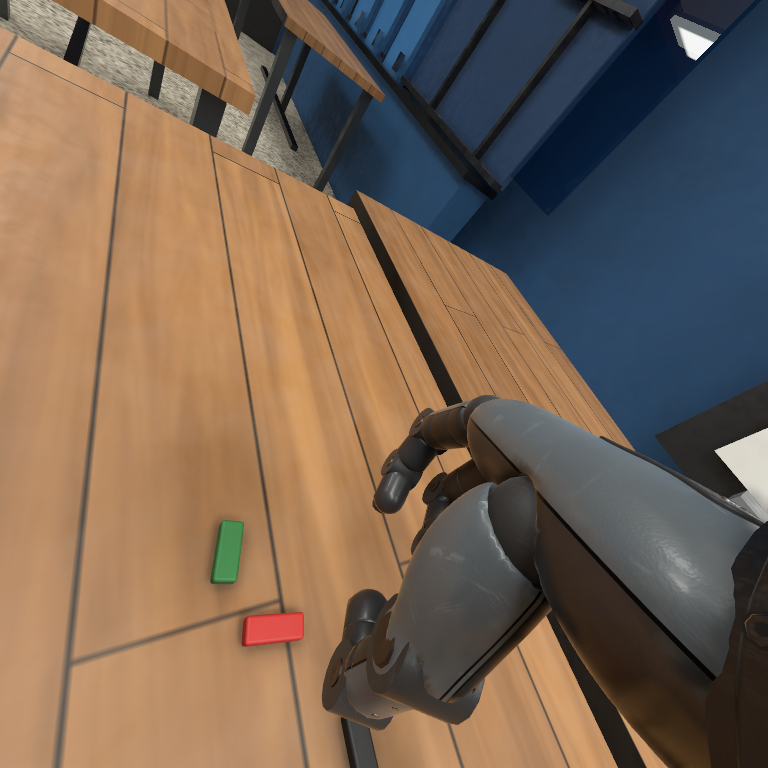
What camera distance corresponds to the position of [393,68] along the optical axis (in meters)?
2.349

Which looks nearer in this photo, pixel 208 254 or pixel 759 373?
pixel 208 254

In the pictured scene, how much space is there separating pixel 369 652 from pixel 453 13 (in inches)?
121.73

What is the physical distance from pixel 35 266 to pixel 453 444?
316 millimetres

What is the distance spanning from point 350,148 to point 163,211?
279.5 cm

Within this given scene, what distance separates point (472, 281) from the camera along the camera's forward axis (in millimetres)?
880

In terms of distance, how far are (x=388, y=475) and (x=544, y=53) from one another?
227.5 cm

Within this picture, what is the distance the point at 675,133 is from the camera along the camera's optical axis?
156.9 centimetres

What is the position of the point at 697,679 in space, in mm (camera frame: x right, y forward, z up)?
(39, 44, -36)

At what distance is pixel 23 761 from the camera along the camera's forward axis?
139mm

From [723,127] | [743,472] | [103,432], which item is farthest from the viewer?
[723,127]

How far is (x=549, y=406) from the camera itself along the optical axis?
27.11 inches

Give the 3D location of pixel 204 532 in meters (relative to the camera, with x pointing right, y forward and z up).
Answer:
(-0.110, 0.221, -0.091)

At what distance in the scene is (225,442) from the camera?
263 mm

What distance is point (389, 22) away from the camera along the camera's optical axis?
2531mm

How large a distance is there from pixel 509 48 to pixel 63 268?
2.383 metres

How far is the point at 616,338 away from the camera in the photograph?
166.0cm

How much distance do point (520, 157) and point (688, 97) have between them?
700 millimetres

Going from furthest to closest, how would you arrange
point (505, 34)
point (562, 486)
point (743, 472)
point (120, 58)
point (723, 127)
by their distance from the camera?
1. point (120, 58)
2. point (505, 34)
3. point (723, 127)
4. point (743, 472)
5. point (562, 486)

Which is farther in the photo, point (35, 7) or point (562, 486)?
point (35, 7)

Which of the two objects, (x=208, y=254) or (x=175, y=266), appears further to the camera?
(x=208, y=254)

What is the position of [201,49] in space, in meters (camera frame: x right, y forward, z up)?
(-0.365, 0.722, 0.670)

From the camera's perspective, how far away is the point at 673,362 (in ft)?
4.894
